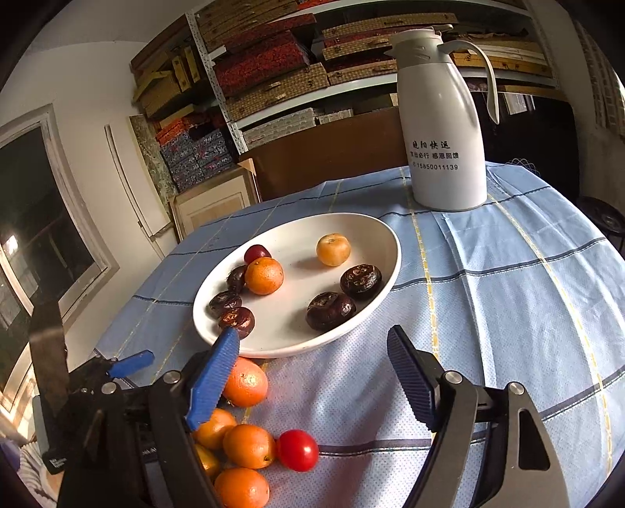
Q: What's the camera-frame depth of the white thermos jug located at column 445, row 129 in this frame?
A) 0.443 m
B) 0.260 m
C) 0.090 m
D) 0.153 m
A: B
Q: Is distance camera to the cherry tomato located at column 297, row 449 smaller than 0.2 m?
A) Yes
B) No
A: A
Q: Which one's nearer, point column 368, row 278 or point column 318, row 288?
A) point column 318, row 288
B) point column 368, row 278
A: B
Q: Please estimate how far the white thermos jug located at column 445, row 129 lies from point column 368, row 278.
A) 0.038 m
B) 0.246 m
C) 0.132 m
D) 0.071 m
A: B
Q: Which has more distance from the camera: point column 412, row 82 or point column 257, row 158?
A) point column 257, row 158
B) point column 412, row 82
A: A
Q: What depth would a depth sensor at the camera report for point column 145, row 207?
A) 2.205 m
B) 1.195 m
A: B
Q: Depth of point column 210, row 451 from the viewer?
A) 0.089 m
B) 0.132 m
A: B
